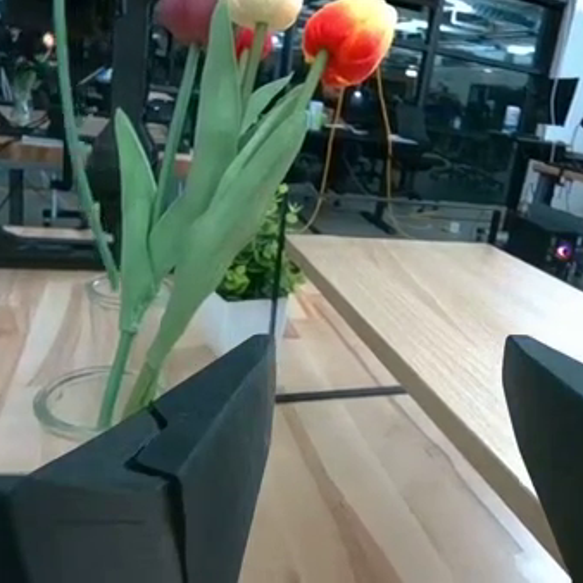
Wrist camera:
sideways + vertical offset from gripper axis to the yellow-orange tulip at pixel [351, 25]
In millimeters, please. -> left: 11 mm / up: 68 mm
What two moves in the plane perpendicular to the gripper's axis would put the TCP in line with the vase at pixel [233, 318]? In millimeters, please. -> left: 116 mm / down: 162 mm
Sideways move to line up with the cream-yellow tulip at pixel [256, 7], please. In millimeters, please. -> left: 46 mm
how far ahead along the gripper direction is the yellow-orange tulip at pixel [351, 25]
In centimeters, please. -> roughly 13.4 cm
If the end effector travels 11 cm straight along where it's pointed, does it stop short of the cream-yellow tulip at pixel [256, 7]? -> yep
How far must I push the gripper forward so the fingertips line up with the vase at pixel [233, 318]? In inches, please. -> roughly 14.2 in
